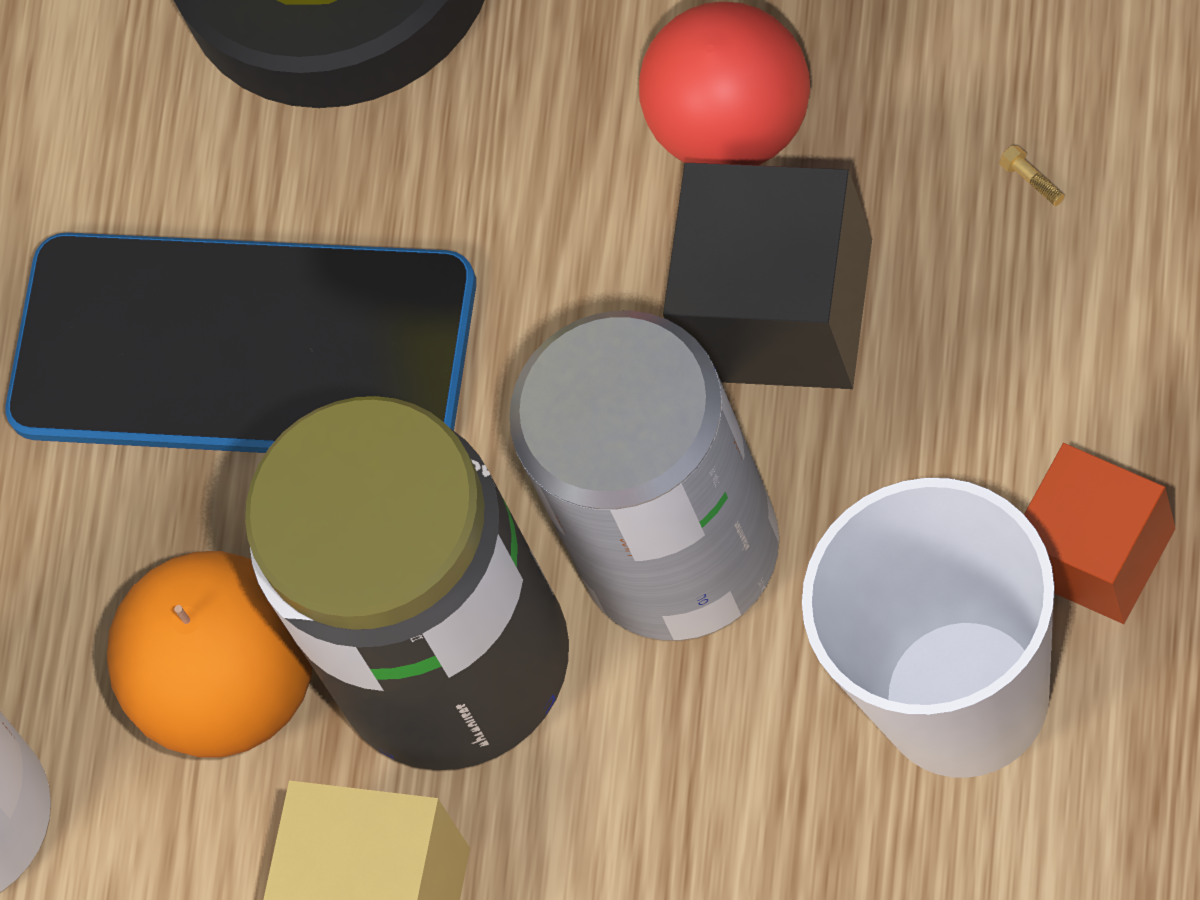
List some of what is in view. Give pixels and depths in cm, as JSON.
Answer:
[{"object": "bolt", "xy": [1029, 173], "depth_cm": 183.1}, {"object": "phone", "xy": [229, 337], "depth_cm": 186.1}]

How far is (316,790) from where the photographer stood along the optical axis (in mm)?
1747

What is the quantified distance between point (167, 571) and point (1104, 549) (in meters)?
0.299

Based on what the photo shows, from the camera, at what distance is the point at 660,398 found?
169.7 centimetres

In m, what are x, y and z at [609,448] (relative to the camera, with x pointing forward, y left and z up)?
(1.693, -0.003, 0.000)

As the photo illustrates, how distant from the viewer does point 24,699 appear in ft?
6.012

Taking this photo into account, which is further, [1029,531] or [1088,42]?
[1088,42]

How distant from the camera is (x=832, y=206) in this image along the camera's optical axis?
178.7 centimetres

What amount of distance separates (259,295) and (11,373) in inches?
3.48

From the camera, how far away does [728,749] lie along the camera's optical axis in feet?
5.838

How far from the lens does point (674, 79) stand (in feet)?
5.961

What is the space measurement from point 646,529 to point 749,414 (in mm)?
127

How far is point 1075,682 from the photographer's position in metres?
1.766

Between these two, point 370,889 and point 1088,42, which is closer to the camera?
point 370,889

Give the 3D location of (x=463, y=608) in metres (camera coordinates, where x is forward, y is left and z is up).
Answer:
(1.689, 0.041, -0.048)

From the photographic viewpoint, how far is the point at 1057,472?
1756 millimetres

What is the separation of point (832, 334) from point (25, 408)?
282 mm
